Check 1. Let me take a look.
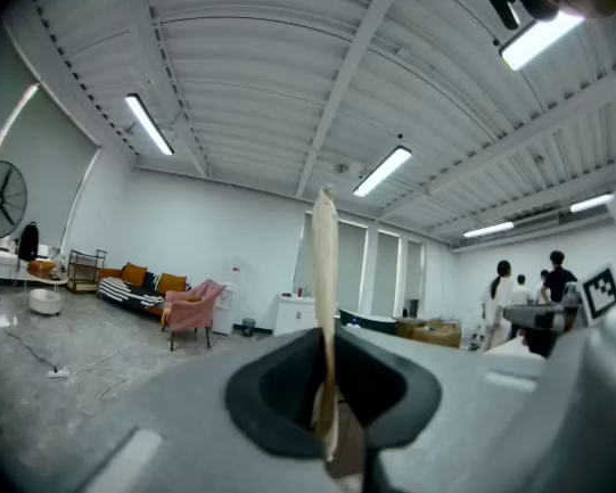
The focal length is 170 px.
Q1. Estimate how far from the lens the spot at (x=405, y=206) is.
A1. 2.82 meters.

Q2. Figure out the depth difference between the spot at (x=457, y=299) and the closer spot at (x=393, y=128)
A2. 2.41 meters.

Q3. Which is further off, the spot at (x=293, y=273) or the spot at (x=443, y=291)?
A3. The spot at (x=443, y=291).

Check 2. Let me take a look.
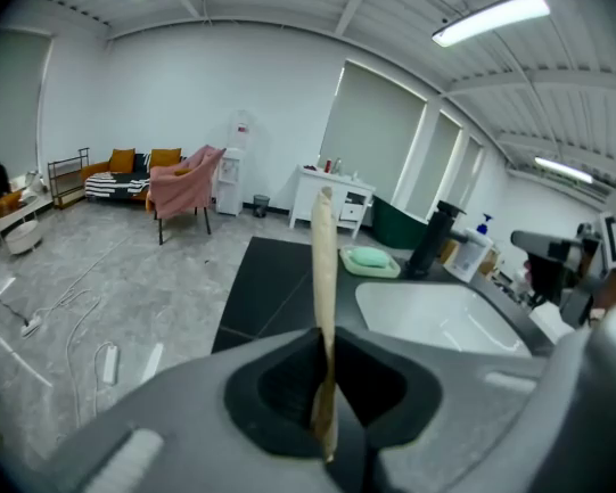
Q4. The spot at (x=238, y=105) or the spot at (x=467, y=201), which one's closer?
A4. The spot at (x=238, y=105).

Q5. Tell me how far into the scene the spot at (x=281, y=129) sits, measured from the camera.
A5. 2.00 meters.

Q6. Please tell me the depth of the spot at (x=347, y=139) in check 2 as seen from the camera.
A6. 2.21 meters.

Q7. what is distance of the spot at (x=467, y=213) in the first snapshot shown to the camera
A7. 2.72 meters.

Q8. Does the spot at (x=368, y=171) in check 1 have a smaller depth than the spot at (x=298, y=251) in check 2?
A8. No.

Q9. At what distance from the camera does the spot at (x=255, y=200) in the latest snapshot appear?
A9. 2.20 meters.

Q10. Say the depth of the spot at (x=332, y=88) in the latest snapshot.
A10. 1.78 meters.

